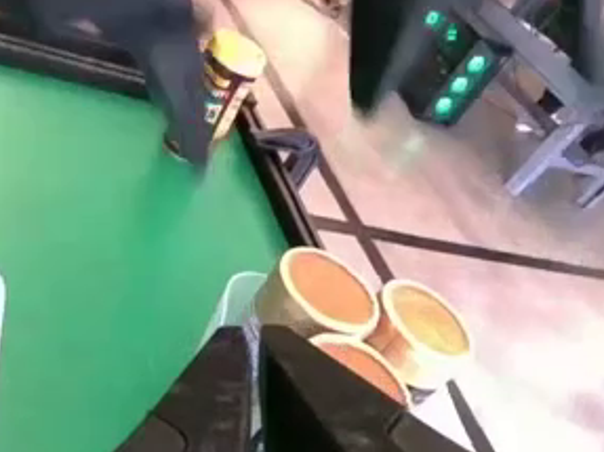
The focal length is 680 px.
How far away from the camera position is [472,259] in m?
2.711

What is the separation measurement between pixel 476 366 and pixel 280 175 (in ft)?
5.669

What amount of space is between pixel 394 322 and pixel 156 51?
0.225 m

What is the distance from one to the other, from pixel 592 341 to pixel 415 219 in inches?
30.29

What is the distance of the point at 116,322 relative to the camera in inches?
16.48

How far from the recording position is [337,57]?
142.40 inches

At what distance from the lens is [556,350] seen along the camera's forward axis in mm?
2542

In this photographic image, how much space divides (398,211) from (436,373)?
235.0 cm

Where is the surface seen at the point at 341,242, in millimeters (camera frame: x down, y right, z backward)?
(56, 121, -2317)

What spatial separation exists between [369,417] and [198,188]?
20.34 inches

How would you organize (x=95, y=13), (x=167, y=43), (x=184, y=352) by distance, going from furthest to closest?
1. (x=184, y=352)
2. (x=167, y=43)
3. (x=95, y=13)

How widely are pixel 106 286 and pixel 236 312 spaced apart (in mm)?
114

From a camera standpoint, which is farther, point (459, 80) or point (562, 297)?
point (459, 80)

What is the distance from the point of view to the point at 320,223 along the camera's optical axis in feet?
7.701

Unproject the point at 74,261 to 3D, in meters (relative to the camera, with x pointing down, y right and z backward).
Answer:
(0.024, -0.151, -0.438)

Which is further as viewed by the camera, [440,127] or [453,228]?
[440,127]

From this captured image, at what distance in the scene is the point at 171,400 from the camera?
0.251 ft

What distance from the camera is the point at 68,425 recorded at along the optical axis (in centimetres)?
34.7

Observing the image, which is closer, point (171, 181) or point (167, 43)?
point (167, 43)

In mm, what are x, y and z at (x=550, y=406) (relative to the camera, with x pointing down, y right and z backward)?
(557, 745, -2250)

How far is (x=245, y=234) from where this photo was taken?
0.564m

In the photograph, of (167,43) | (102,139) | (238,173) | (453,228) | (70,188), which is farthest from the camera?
(453,228)

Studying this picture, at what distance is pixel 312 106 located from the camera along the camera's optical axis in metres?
3.005
